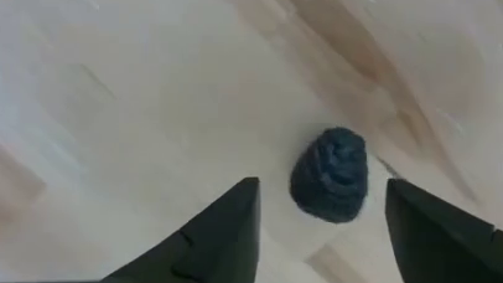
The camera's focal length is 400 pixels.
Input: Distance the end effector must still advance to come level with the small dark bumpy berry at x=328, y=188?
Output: 10 mm
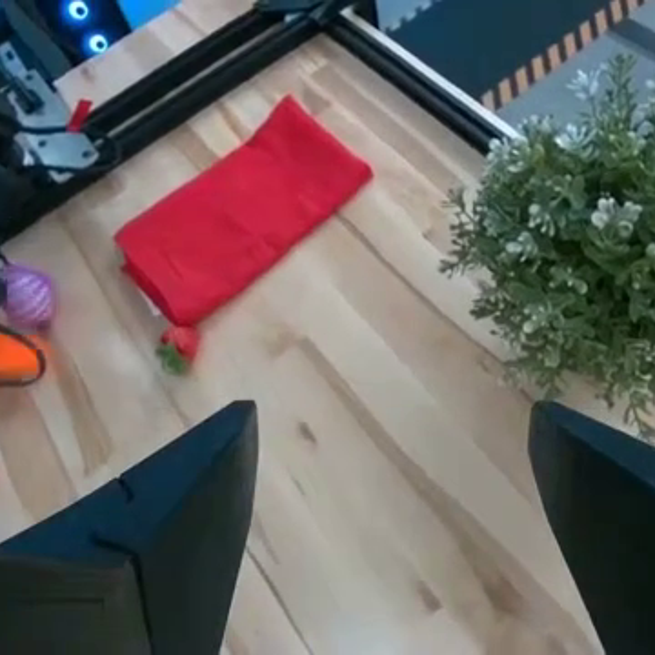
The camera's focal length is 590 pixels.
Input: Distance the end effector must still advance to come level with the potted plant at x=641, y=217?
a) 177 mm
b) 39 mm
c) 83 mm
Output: a)
